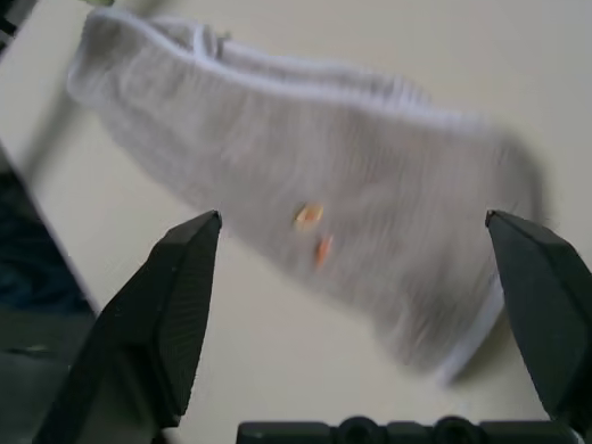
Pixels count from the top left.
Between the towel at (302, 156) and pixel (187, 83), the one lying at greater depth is pixel (187, 83).
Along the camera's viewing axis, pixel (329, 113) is 0.276 metres out.
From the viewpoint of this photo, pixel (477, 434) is 0.062 metres away.
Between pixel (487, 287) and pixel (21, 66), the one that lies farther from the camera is pixel (21, 66).
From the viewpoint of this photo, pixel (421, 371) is 0.220 metres away.
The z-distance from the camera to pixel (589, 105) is 0.203 metres.
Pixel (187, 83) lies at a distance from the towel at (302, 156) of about 0.133 metres.
